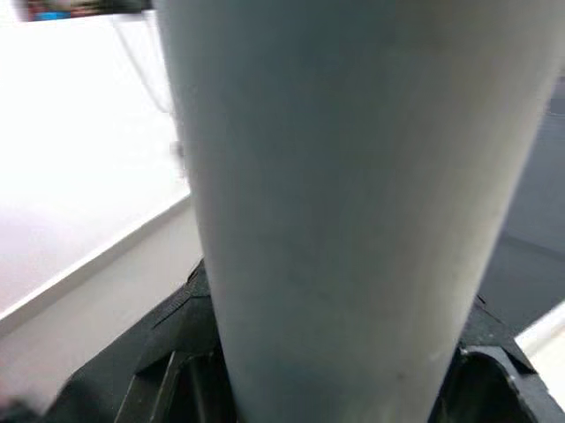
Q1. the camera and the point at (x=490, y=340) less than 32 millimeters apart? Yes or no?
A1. no

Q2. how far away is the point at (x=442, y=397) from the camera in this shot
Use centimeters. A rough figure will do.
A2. Around 6 centimeters.

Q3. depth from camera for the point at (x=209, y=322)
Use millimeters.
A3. It's roughly 66 millimeters from the lens.

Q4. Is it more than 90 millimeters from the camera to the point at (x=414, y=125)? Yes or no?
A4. no

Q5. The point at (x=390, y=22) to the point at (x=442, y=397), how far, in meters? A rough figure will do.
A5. They're about 0.06 meters apart.

